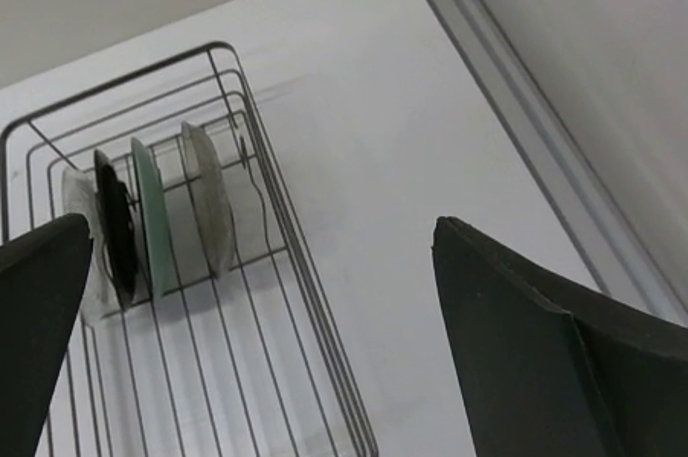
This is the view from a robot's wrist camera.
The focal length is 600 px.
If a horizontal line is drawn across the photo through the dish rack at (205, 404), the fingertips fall above it.
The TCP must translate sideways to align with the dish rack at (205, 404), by 6.2 centimeters left.
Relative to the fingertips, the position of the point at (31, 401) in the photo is lower.
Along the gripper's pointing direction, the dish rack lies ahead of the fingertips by 8.5 centimeters.
